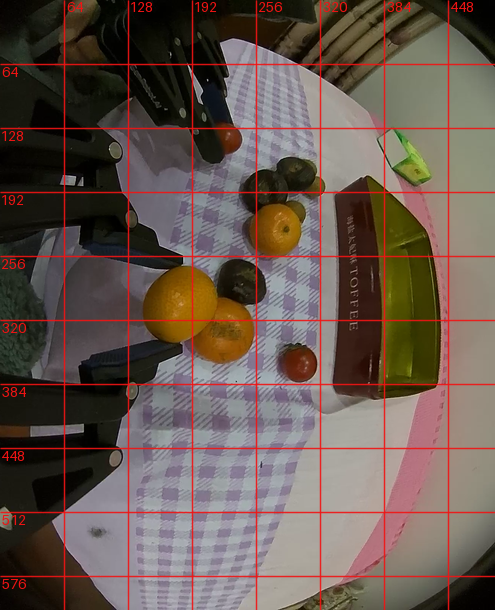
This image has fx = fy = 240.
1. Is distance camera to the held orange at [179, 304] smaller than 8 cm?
No.
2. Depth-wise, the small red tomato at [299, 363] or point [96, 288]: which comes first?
Point [96, 288], by the look of it.
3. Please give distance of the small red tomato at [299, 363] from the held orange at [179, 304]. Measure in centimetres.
Straight line: 10.4 cm.
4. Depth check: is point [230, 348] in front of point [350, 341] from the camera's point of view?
Yes.
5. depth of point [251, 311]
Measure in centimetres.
It's 18.0 cm away.
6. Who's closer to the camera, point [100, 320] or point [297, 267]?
Point [100, 320], by the look of it.
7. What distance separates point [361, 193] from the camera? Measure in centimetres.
Around 20.5 cm.
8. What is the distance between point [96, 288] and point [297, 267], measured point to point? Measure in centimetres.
About 16.3 cm.
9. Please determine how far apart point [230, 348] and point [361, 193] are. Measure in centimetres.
21.0 cm or so.
